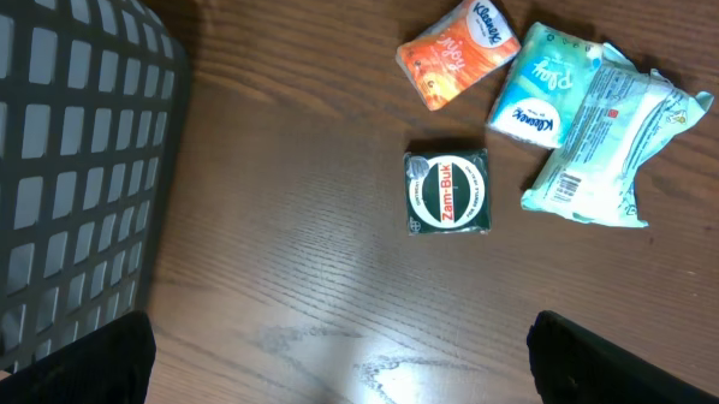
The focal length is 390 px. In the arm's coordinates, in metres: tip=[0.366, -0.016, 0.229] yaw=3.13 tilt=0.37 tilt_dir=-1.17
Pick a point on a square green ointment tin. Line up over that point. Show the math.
Square green ointment tin: at (447, 177)
Where the gripper would land: (379, 202)
Offset right in the image ≈ 0.052 m
Offset up in the image ≈ 0.025 m
Image right, in the arm's axes = (cos(yaw), sin(yaw)) = (cos(3.13), sin(3.13)) = (-1.000, 0.012)
Image up, in the arm's axes = (-sin(yaw), cos(yaw)) = (-0.012, -1.000)
Move = offset right × image right + offset up × image up = 0.052 × (-1.000, 0.012) + 0.025 × (-0.012, -1.000) = (-0.052, -0.024) m
New position = tip + move = (0.366, -0.016) + (-0.052, -0.024) = (0.314, -0.040) m
Length of the move = √((-0.052)² + (-0.024)²) = 0.057 m
Lined up to begin with (within 0.02 m)? 0.057 ≥ 0.02, so no
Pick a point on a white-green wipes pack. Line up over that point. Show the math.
White-green wipes pack: at (637, 111)
Where the gripper would land: (379, 202)
Offset right in the image ≈ 0.168 m
Offset up in the image ≈ 0.073 m
Image right, in the arm's axes = (cos(yaw), sin(yaw)) = (cos(3.13), sin(3.13)) = (-1.000, 0.012)
Image up, in the arm's axes = (-sin(yaw), cos(yaw)) = (-0.012, -1.000)
Move = offset right × image right + offset up × image up = 0.168 × (-1.000, 0.012) + 0.073 × (-0.012, -1.000) = (-0.169, -0.071) m
New position = tip + move = (0.366, -0.016) + (-0.169, -0.071) = (0.197, -0.087) m
Length of the move = √((-0.169)² + (-0.071)²) = 0.183 m
Lined up to begin with (within 0.02 m)? 0.183 ≥ 0.02, so no
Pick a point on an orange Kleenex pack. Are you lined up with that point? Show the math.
Orange Kleenex pack: at (469, 45)
Where the gripper would land: (379, 202)
Offset right in the image ≈ 0.061 m
Offset up in the image ≈ 0.118 m
Image right, in the arm's axes = (cos(yaw), sin(yaw)) = (cos(3.13), sin(3.13)) = (-1.000, 0.012)
Image up, in the arm's axes = (-sin(yaw), cos(yaw)) = (-0.012, -1.000)
Move = offset right × image right + offset up × image up = 0.061 × (-1.000, 0.012) + 0.118 × (-0.012, -1.000) = (-0.062, -0.117) m
New position = tip + move = (0.366, -0.016) + (-0.062, -0.117) = (0.304, -0.133) m
Length of the move = √((-0.062)² + (-0.117)²) = 0.132 m
Lined up (within 0.02 m)? 0.132 ≥ 0.02, so no
